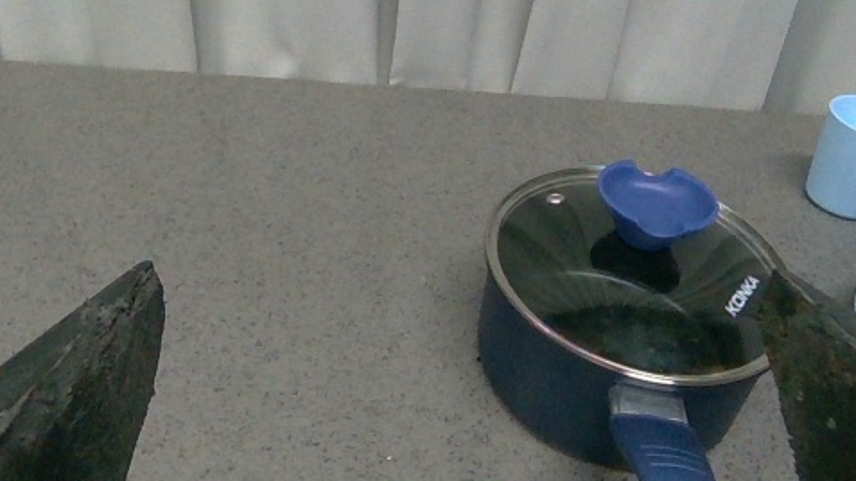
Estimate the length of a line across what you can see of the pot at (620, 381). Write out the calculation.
Actual span ≈ 14.2 cm
Edge pixels: (480, 353), (750, 386)
Span in pixels = √((750 - 480)² + (386 - 353)²) = 272 px
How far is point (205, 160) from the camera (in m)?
0.601
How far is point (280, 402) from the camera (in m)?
0.404
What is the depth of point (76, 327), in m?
0.082
